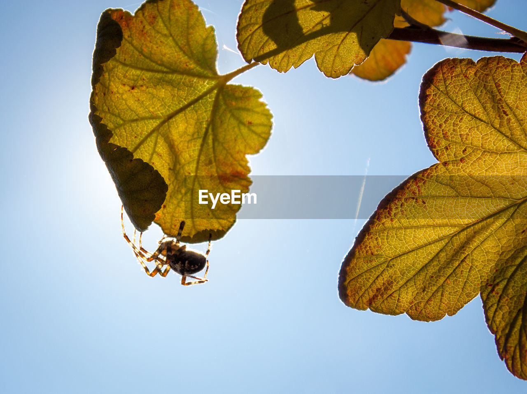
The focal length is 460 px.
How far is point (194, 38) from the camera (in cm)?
13.4
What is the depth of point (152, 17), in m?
0.130
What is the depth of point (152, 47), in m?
0.133
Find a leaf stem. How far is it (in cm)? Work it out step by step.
Position in the image: (237, 72)
Endpoints: (221, 79), (257, 62)
Size in the image = √((257 - 221)² + (79 - 62)²) = 40 px
Real size ≈ 1.2 cm
Distance from the camera = focal length · real size / size in the image = 460 · 1.2 / 40 = 13.8 cm
